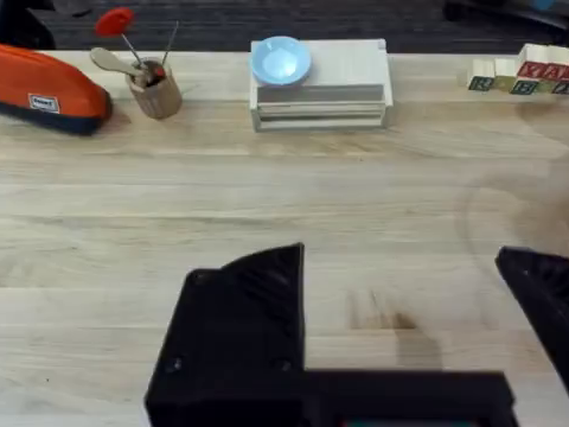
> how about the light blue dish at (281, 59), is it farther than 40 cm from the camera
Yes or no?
yes
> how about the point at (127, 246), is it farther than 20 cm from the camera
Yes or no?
yes
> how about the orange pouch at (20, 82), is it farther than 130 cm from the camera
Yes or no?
no
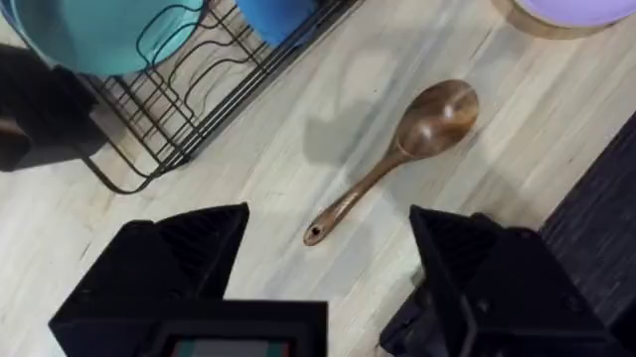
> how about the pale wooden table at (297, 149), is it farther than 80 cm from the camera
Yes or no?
no
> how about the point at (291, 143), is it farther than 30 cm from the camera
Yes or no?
yes
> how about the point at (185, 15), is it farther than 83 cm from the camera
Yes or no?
no
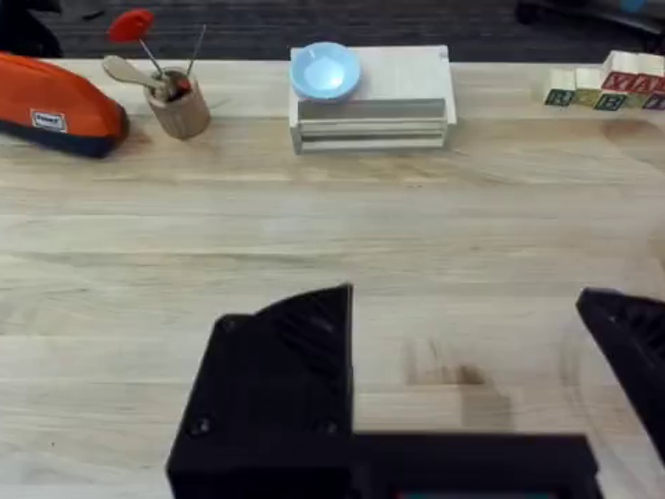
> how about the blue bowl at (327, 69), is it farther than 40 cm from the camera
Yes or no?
yes
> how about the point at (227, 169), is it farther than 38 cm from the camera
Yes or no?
yes
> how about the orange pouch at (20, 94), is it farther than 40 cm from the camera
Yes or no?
yes
